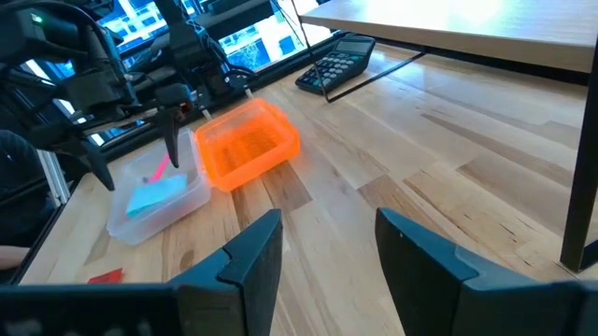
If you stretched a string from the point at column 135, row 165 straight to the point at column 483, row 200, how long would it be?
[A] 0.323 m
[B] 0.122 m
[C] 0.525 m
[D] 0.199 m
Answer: C
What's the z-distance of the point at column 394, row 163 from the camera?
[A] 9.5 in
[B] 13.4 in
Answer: B
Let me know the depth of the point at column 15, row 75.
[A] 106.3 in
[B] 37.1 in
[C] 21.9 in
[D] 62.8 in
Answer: C
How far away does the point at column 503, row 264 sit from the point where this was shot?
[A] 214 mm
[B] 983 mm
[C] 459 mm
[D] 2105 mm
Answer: A
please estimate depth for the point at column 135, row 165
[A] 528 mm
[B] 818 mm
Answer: A
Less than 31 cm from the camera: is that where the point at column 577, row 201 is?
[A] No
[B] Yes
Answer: B
